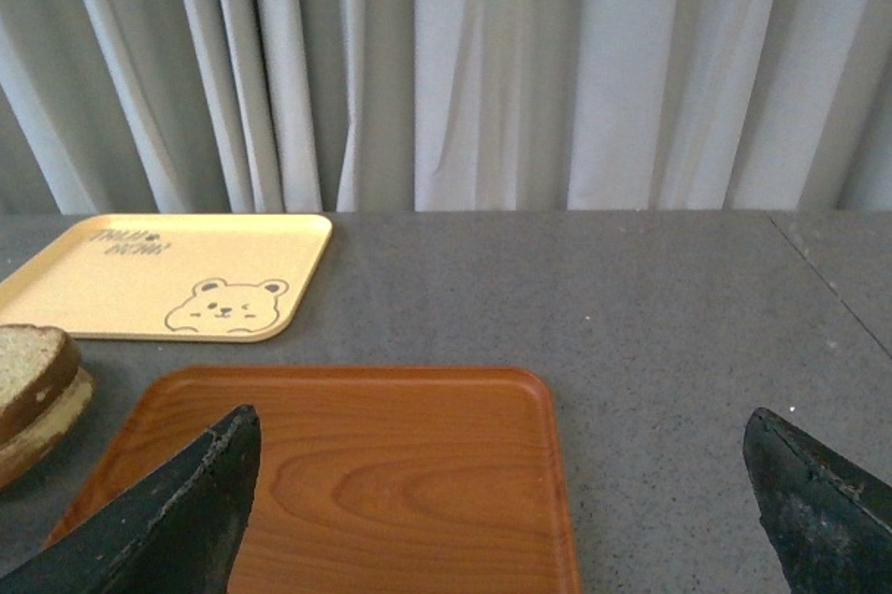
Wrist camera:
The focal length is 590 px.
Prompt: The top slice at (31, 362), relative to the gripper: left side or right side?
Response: Left

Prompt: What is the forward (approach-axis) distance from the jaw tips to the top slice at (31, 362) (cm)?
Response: ~22.1 cm

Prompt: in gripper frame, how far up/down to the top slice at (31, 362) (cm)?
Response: Down by 15.4 cm

